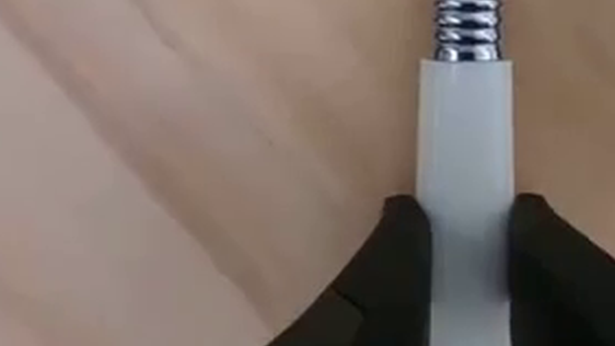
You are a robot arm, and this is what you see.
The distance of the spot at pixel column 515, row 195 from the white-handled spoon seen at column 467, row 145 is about 1.4 cm.
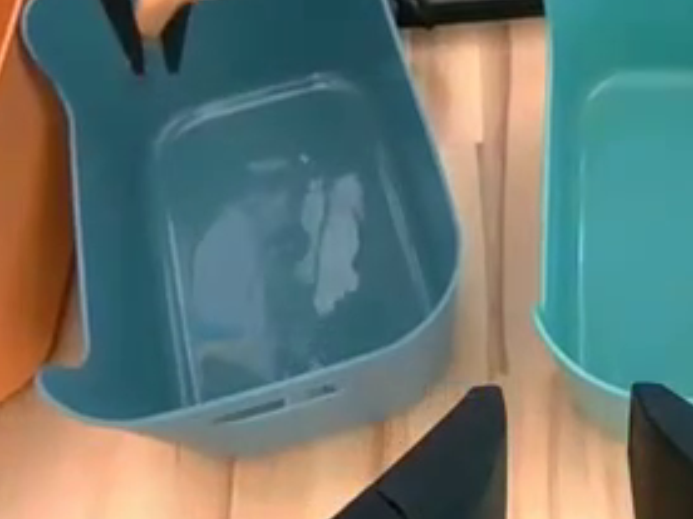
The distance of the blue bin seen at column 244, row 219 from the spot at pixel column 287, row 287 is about 5.6 cm.
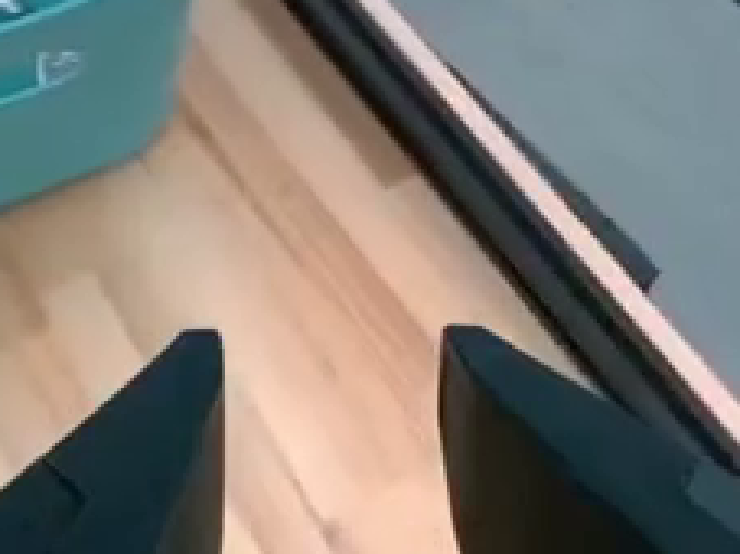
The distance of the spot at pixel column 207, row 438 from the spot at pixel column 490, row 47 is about 151.7 cm.
